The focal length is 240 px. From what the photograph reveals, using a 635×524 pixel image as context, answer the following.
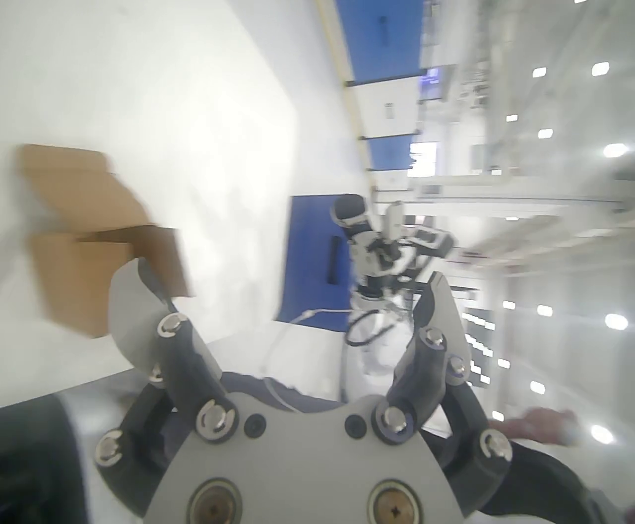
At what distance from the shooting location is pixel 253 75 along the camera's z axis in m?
0.474

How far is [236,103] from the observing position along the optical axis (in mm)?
440

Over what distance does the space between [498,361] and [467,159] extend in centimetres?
506.6

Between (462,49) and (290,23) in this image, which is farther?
(462,49)

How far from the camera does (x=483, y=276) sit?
21.664ft

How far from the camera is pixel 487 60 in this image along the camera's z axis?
15.123ft

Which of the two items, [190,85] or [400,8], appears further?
[400,8]

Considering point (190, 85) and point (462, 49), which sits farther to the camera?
point (462, 49)

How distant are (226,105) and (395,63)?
351.3 cm

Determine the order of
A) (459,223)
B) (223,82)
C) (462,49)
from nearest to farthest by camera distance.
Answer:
1. (223,82)
2. (462,49)
3. (459,223)

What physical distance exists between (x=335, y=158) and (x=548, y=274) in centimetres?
580.7

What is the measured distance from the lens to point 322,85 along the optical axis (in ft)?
8.868

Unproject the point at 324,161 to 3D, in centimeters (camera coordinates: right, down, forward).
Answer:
(19.7, -123.1, 289.5)

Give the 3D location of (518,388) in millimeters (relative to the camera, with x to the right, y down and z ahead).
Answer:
(4887, 2962, 5175)

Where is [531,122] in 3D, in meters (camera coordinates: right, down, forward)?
(4.414, -2.756, 4.328)

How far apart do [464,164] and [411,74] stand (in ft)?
10.952

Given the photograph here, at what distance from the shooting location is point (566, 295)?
464.2 centimetres

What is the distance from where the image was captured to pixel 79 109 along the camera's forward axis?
0.713ft

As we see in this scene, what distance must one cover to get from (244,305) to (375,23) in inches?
135.01

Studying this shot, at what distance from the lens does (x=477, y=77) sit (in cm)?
487.8

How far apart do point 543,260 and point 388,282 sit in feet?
24.542

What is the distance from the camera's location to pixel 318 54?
2529 millimetres

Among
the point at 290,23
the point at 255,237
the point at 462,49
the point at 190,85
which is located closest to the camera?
the point at 190,85
